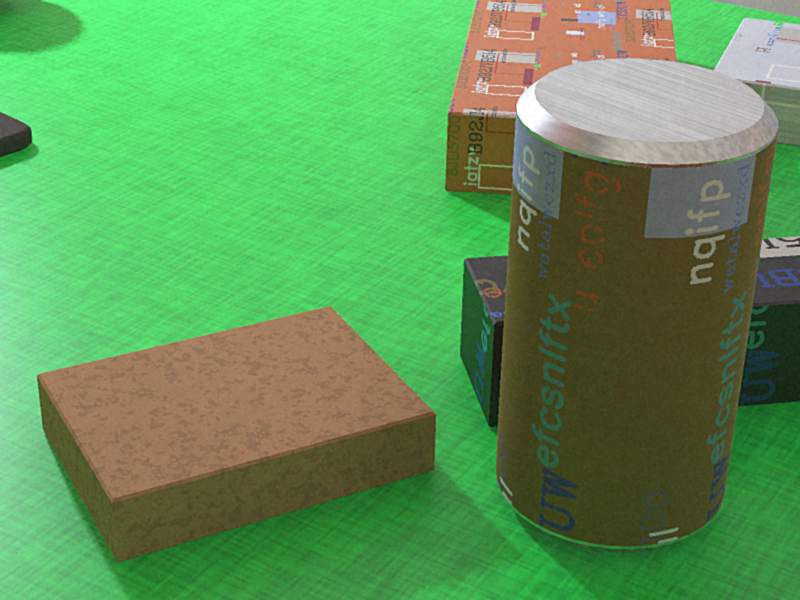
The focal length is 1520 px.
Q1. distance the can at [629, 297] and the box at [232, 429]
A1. ~12.3 cm

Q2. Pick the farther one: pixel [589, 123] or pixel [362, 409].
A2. pixel [362, 409]

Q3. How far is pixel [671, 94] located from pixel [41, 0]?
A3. ~53.3 cm

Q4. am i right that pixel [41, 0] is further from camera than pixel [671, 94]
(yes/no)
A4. yes

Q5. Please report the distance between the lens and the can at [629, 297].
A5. ~37.7 cm

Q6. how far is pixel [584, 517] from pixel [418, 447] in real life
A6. ~5.7 cm

